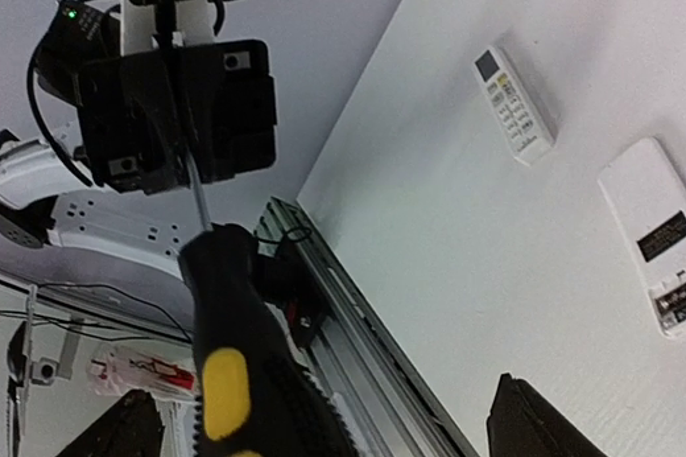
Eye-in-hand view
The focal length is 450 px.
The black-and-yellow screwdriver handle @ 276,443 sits 0.039 meters from the gripper's fingertips.
